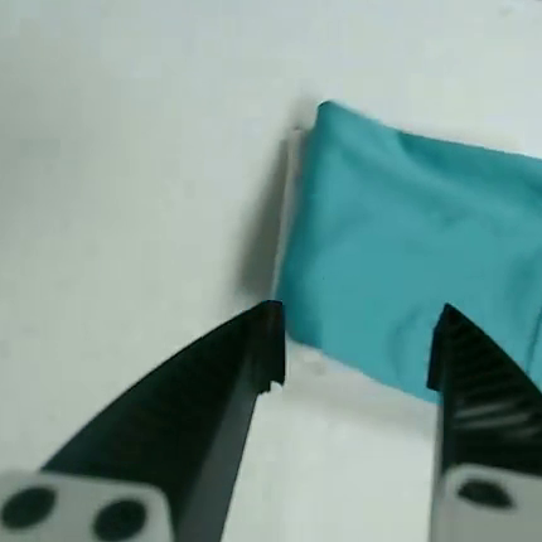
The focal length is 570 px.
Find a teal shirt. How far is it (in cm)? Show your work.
Position in the image: (441, 265)
Edge pixels: (399, 389), (464, 144)
Size in the image = sqrt((464 - 399)^2 + (389 - 144)^2) = 253 px
Actual size: about 14.1 cm
Distance = focal length * actual size / size in the image = 570 * 14.1 / 253 = 31.8 cm
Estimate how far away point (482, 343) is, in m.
0.119
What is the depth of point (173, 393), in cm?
10.1
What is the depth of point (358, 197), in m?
0.303
